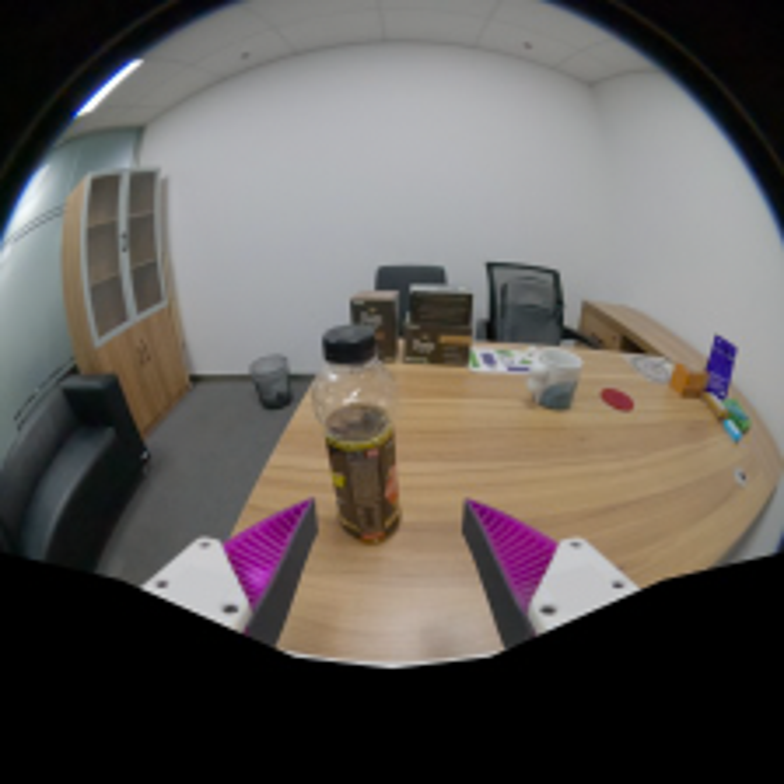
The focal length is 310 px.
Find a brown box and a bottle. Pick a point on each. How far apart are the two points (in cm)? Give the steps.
Brown box: pixel (376, 309), depth ~ 64.1 cm
Bottle: pixel (355, 397), depth ~ 21.8 cm
Gap in the image plane ~ 17.8 cm
Depth gap = 64.1 - 21.8 = 42.3 cm
Straight-line distance = sqrt(gap in the image plane**2 + depth gap**2) = sqrt(17.8**2 + 42.3**2) = 45.9 cm
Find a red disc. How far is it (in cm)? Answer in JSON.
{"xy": [617, 397], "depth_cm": 55.6}
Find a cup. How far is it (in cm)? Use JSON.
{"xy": [554, 376], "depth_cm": 49.8}
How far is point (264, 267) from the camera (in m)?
1.748
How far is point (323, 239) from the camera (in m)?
1.665
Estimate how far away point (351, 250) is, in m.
1.696
